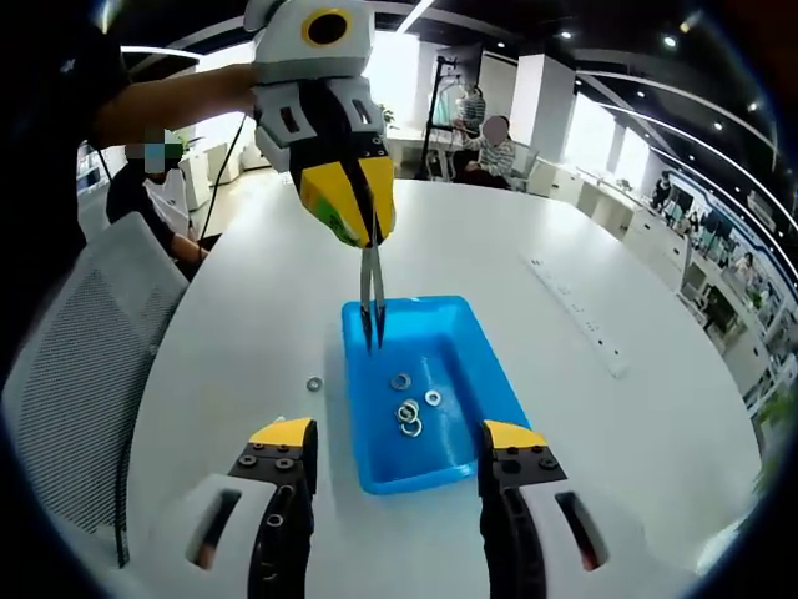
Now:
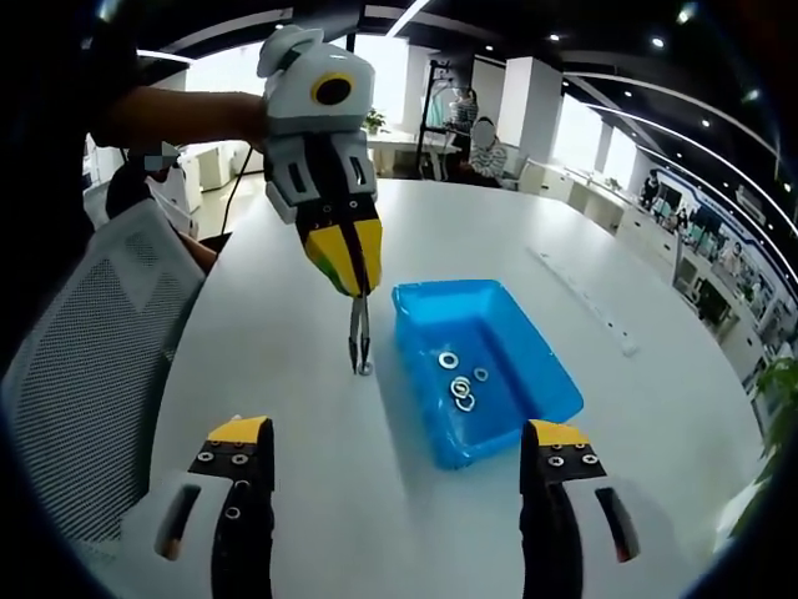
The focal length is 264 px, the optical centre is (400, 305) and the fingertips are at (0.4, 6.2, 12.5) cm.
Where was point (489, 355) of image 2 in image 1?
[447, 376]
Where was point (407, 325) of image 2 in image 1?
[353, 344]
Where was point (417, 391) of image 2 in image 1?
[357, 413]
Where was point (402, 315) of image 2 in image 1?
[348, 334]
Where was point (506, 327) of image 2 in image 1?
[467, 347]
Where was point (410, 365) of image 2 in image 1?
[352, 386]
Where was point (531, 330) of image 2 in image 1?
[489, 352]
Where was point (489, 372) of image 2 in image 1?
[442, 395]
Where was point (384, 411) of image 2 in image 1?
[327, 432]
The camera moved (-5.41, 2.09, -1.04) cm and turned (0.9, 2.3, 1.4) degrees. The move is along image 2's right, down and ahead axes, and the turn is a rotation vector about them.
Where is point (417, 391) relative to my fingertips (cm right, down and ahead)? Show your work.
Match in image 1: (357, 413)
Lens distortion: small
Without the rotation = (357, 413) rotated by (-0.9, -2.3, -1.4) degrees = (348, 420)
Shift in x = 348 - 417 = -69 px
Pixels from centre = 348 - 400 = -52 px
Depth = (focal length × move right - pixels from centre × move ahead) / shift = (264 × (-5.41) - (-52) × (-1.04)) / (-69) = (-1428.24 - 54.08) / (-69) = -1482.32 / (-69) = 21.5 cm
Right of the camera ≈ 1.4 cm
Down from the camera ≈ 7.3 cm
Offset = (right, down, depth) - fingertips = (1.4, 7.3, 21.5) - (0.4, 6.2, 12.5) = (1.0, 1.1, 9.0) cm
If I closed now, would that point be between the fingertips? no
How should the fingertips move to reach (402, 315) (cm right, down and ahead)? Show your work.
Match in image 1: (348, 334)
Lens distortion: small
Without the rotation = (348, 334) rotated by (-0.9, -2.3, -1.4) degrees = (338, 340)
Shift in x = 338 - 402 = -64 px
Pixels from centre = 338 - 400 = -62 px
Depth = (focal length × move right - pixels from centre × move ahead) / shift = (264 × (-5.41) - (-62) × (-1.04)) / (-64) = (-1428.24 - 64.48) / (-64) = -1492.72 / (-64) = 23.3 cm
Right of the camera = (x - centre x) × depth / focal length = (402 - 400) × 23.3 / 264 = 0.2 cm
Down from the camera = (y - centre y) × depth / focal length = (315 - 305) × 23.3 / 264 = 0.9 cm
Offset = (right, down, depth) - fingertips = (0.2, 0.9, 23.3) - (0.4, 6.2, 12.5) = (-0.2, -5.3, 10.8) cm
If I closed now, would that point be between the fingertips? no
